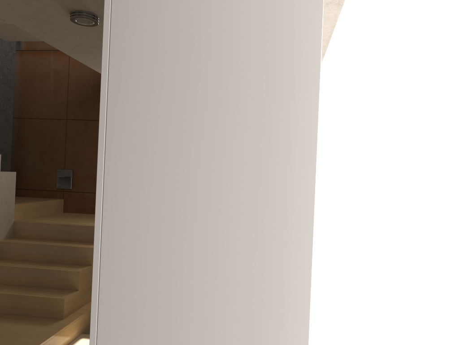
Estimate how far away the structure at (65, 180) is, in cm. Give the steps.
Endpoints: (64, 169), (64, 188)
True span ≈ 26.7 cm
Span in the image = 188 − 169 = 19 px
Focal length ≈ 400 px
Depth = focal length × true span ÷ span in the image = 400 × 26.7 ÷ 19 = 562.1 cm
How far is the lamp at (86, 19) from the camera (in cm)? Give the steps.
Endpoints: (70, 16), (99, 20)
True span ≈ 19.0 cm
Span in the image = √((99 − 70)² + (20 − 16)²) = 29 px
Depth = focal length × true span ÷ span in the image = 400 × 19.0 ÷ 29 = 262.1 cm
